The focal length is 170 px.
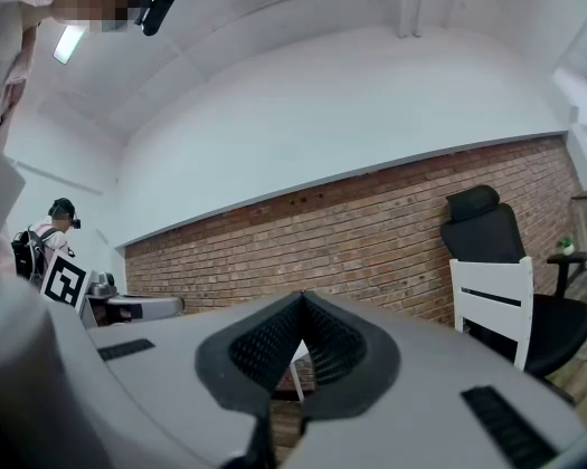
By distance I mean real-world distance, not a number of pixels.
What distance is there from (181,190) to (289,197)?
91.0 cm

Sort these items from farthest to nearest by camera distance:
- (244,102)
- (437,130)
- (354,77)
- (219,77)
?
(219,77) → (244,102) → (354,77) → (437,130)

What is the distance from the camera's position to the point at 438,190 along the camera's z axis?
795 mm

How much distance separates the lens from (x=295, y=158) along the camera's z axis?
0.947 m

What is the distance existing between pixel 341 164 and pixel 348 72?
844 millimetres

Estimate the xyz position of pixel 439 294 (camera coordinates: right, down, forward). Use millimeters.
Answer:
(833, 377, 759)

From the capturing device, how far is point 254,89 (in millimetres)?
1106

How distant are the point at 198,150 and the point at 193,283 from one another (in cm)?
109.2

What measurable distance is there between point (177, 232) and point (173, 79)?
1.724 meters

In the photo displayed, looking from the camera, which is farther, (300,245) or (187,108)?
(187,108)

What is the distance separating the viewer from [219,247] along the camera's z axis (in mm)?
1211

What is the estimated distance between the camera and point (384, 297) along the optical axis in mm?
863

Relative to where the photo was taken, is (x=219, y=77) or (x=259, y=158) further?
(x=219, y=77)

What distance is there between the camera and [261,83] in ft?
3.595

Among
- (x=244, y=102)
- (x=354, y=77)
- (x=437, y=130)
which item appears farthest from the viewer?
(x=244, y=102)

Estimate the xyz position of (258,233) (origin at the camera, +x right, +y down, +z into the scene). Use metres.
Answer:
(-0.234, -0.002, 1.126)

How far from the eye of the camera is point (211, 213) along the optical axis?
1.138 m

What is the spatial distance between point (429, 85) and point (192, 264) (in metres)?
2.289

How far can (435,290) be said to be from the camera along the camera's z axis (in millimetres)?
770

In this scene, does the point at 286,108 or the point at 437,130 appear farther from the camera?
the point at 286,108

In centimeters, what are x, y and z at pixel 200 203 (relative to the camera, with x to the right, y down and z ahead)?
(-68.3, -21.0, 114.0)

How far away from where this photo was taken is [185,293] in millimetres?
1281

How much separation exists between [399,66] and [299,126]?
0.991 meters
